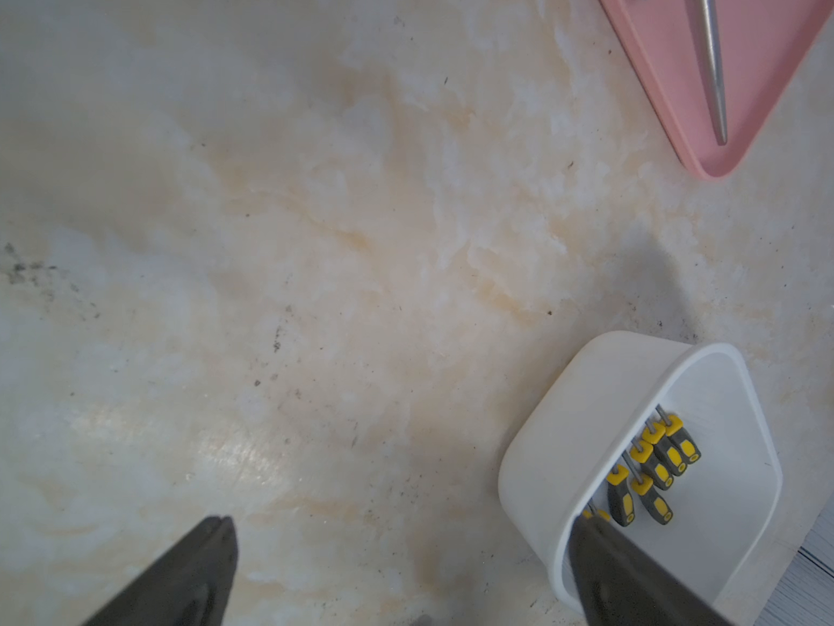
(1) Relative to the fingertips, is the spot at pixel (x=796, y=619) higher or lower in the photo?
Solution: Lower
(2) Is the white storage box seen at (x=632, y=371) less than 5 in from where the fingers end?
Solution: No
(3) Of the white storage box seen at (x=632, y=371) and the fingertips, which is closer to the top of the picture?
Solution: The white storage box seen at (x=632, y=371)
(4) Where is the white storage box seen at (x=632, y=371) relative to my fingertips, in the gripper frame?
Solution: 5.2 in right; 1.0 in down; 3.9 in forward
